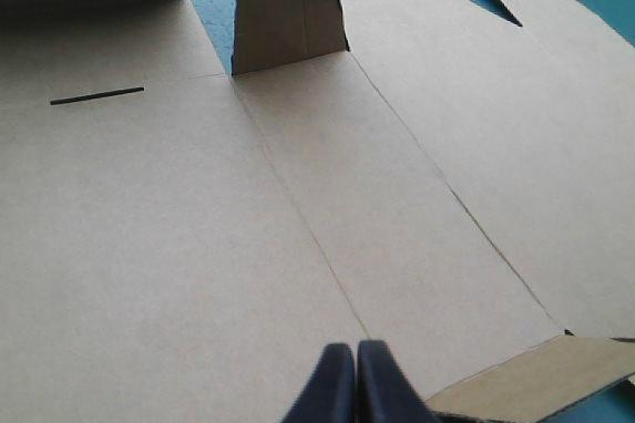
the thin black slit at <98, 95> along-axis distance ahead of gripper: 28.0 cm
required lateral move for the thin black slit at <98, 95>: left
